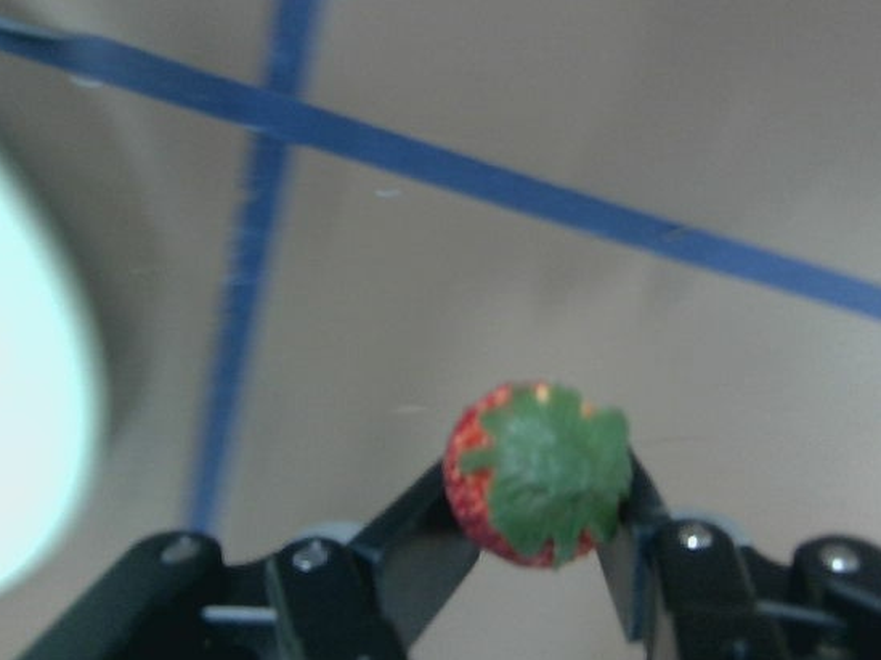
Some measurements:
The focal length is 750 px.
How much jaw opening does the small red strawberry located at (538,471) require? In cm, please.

I'd estimate 3cm.

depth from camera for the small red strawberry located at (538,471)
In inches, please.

About 5in.

